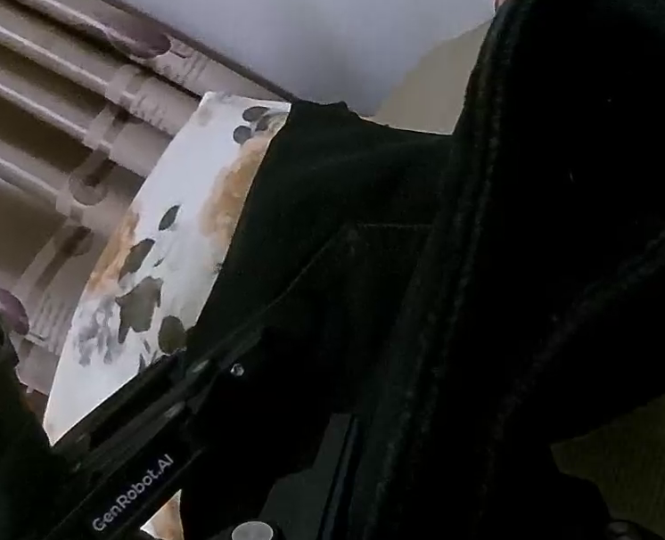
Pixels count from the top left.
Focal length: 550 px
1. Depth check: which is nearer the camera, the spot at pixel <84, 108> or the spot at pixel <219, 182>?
the spot at pixel <219, 182>
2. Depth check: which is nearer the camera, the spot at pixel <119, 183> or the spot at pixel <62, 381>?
the spot at pixel <62, 381>
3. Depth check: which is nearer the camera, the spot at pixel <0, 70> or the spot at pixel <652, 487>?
the spot at pixel <652, 487>
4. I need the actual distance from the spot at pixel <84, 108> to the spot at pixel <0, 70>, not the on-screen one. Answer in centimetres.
~20.5 centimetres
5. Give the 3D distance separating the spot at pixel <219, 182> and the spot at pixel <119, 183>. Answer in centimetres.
~36.8 centimetres
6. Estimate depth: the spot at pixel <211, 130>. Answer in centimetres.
~80.7 centimetres
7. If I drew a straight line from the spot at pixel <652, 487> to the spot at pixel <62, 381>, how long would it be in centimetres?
~79.5 centimetres
